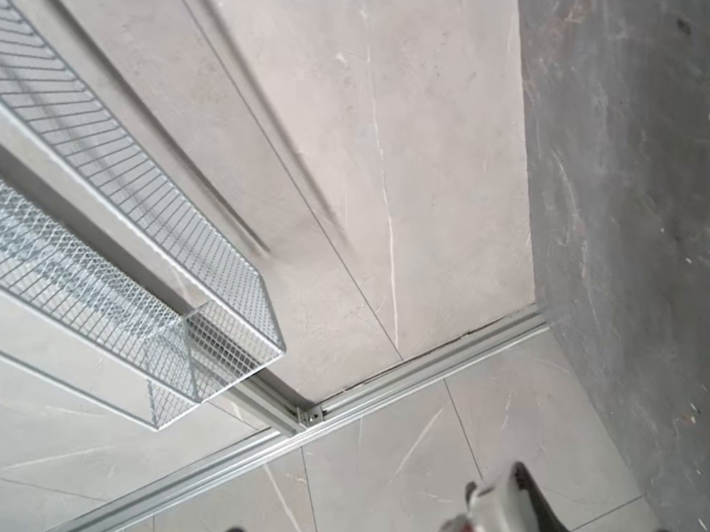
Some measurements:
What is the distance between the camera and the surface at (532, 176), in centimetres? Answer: 46.7
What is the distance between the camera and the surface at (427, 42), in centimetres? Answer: 39.5
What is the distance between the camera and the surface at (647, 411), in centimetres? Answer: 39.0
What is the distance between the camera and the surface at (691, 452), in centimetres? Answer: 32.8
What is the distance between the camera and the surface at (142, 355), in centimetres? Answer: 49.5
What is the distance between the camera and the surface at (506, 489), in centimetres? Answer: 10.6
